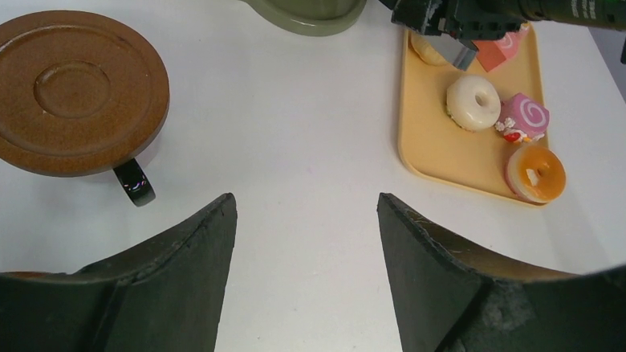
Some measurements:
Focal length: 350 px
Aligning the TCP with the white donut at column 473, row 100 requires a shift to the right.
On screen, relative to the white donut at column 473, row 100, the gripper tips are lower.
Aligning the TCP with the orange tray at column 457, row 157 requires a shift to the right.
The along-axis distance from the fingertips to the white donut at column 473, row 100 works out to 0.23 meters.
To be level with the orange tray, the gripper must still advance 0.18 meters.
